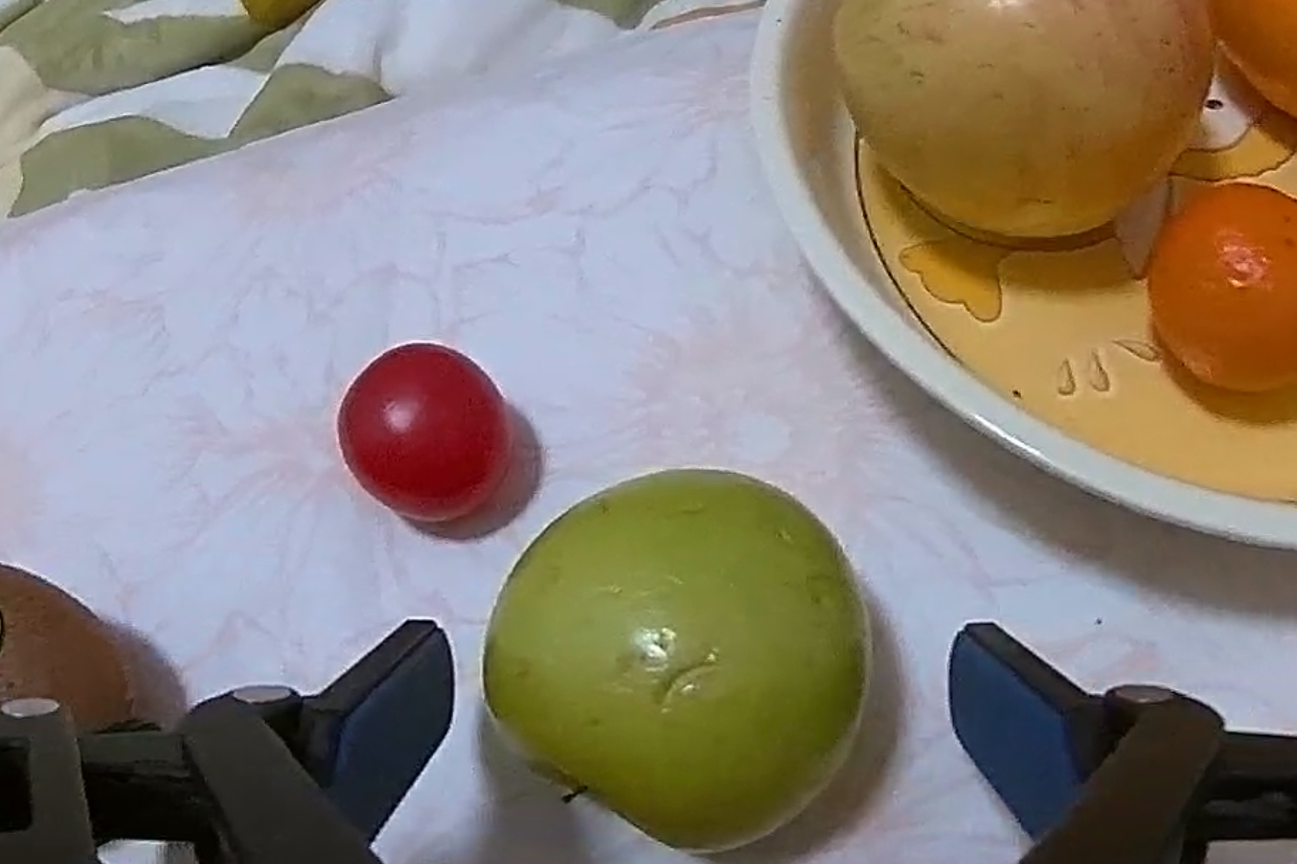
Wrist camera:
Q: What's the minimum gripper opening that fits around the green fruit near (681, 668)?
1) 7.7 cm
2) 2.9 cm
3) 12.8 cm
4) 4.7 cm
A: 4) 4.7 cm
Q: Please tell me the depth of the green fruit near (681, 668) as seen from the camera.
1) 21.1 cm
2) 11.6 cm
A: 2) 11.6 cm
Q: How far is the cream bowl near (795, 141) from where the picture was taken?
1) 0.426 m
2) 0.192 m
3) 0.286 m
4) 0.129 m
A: 2) 0.192 m
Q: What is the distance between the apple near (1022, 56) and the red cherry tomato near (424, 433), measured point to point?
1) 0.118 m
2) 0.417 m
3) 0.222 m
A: 1) 0.118 m
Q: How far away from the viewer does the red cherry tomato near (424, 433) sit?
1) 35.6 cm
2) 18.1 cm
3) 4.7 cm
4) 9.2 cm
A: 2) 18.1 cm
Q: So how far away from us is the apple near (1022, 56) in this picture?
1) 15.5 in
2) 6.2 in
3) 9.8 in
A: 2) 6.2 in
